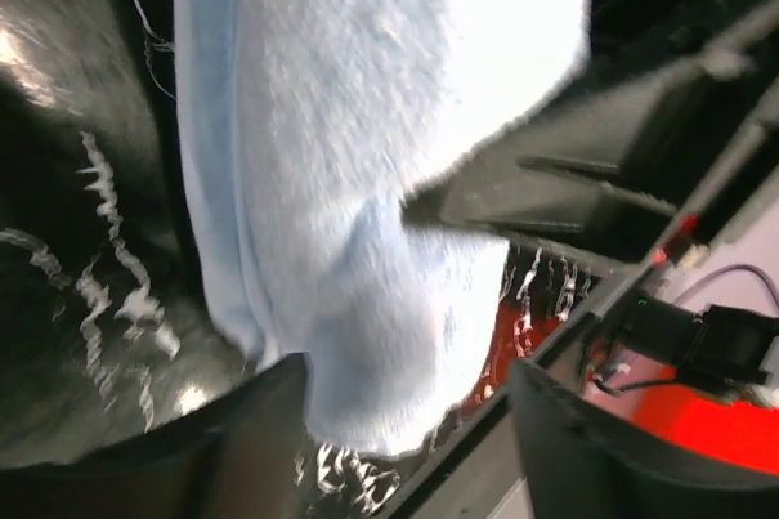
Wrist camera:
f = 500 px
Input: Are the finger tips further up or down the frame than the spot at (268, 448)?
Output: up
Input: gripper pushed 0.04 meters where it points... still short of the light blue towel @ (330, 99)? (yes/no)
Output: no
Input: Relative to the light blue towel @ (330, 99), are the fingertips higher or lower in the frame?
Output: lower
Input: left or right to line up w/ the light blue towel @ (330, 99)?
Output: left
